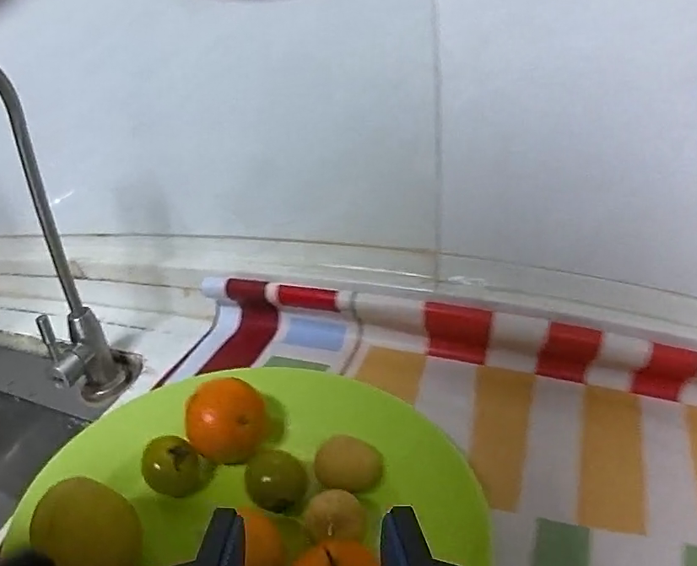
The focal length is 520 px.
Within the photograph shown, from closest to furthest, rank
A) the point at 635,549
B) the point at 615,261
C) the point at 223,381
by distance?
1. the point at 635,549
2. the point at 223,381
3. the point at 615,261

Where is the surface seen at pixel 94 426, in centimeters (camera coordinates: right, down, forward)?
(-13.9, 7.5, 25.3)

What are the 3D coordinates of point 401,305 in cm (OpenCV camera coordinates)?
(3.2, 1.3, 31.5)

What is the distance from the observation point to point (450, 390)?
297 mm

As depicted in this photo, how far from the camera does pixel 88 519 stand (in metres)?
0.167

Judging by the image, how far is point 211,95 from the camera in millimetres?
318

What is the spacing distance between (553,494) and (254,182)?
10.27 inches

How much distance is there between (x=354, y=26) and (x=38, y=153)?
295mm

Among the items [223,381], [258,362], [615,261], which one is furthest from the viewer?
[258,362]

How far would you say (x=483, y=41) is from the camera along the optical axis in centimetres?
25.3

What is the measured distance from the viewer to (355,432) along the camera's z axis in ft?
0.825

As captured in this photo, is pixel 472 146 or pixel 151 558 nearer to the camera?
pixel 151 558

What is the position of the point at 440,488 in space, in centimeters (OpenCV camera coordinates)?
(4.2, 8.9, 21.3)

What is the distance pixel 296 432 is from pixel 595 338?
17.8cm

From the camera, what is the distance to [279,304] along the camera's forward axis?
0.345 meters

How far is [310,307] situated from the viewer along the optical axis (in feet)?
1.119

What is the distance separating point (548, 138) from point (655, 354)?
136mm

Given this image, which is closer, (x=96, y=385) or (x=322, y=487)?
(x=322, y=487)

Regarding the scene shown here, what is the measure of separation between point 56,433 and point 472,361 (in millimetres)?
284

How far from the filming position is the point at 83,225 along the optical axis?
0.411 metres

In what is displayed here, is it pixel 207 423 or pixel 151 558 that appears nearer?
pixel 151 558

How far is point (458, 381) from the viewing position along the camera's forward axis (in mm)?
305

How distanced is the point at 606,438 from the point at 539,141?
0.547 feet
